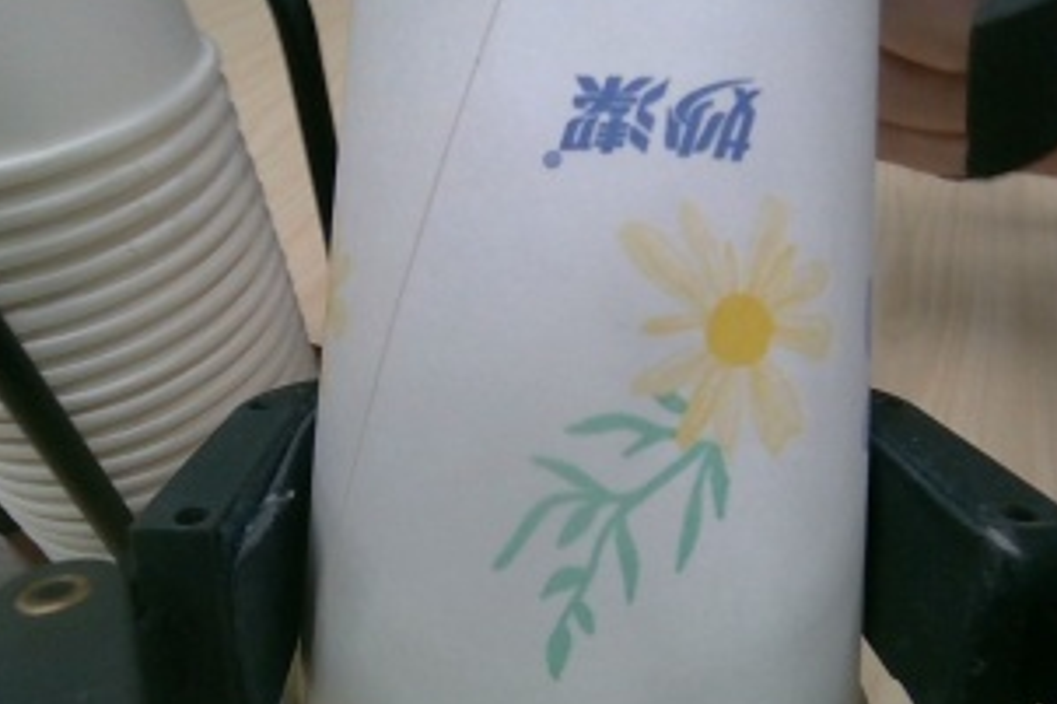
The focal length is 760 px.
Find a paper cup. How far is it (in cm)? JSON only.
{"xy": [589, 478], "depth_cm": 5.6}
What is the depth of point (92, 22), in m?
0.102
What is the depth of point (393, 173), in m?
0.061
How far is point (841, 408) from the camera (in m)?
0.062
